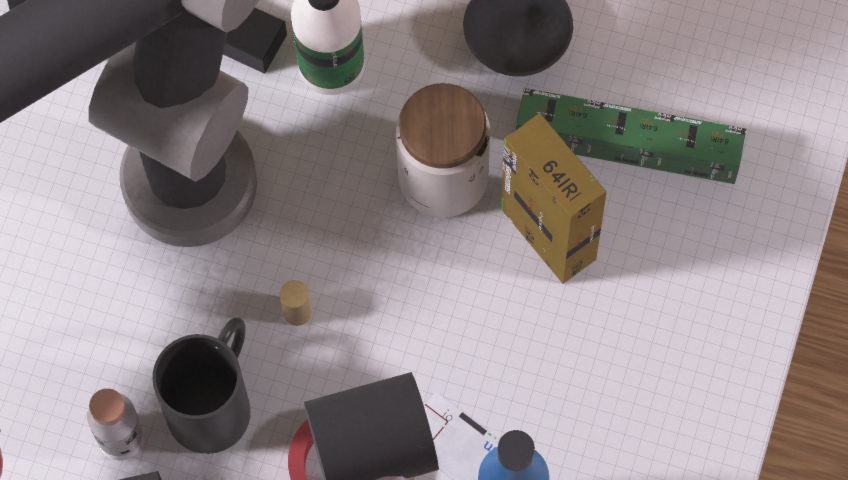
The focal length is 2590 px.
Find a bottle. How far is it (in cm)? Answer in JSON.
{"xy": [115, 424], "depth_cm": 224.5}
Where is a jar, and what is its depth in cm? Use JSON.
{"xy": [443, 150], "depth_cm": 228.1}
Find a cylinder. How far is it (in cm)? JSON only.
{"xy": [295, 302], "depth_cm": 232.0}
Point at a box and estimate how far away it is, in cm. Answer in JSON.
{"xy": [552, 198], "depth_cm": 222.6}
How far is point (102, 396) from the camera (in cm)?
223.8
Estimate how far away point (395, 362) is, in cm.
235.5
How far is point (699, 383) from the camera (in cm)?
234.5
